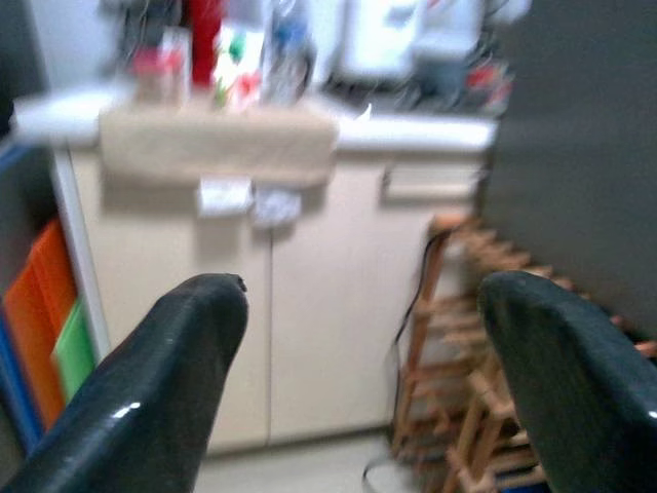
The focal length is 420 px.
I want to know how far pixel (403,16) is from the camera.
Approx. 82.6 cm
Depth to pixel (236,38), please.
Approx. 58.5 cm
How far back from the lens is pixel (170,139)?
Approx. 53.5 cm
Which of these two is further from the camera: pixel (475,457), pixel (451,266)?
Pixel (451,266)
How far is pixel (241,249) away from pixel (21,406)?
Approx. 37.6 cm
Need depth of pixel (21,406) from the camera.
Approx. 58.1 cm
In the actual world, pixel (403,16) is how far from pixel (475,457)?
Approx. 80.7 cm
I'm checking: pixel (241,249) further than 100 cm from the camera?
No
